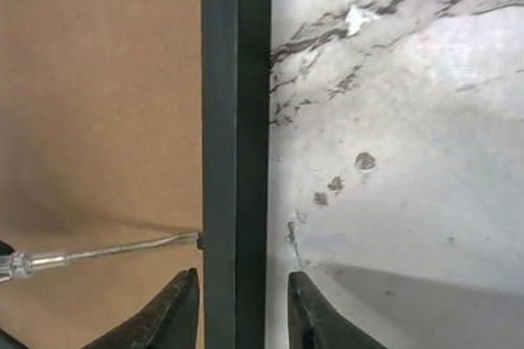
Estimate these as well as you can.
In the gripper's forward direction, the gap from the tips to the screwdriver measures 25 mm.
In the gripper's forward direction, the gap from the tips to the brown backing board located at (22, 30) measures 129 mm.
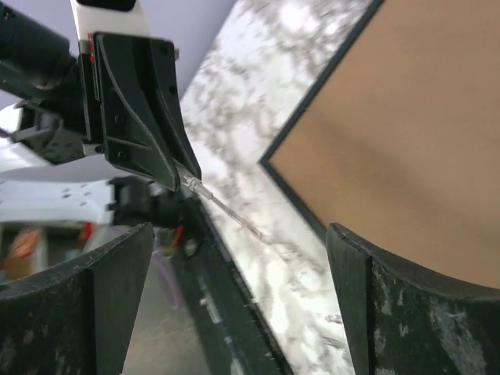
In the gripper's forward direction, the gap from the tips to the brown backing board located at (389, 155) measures 162 mm.
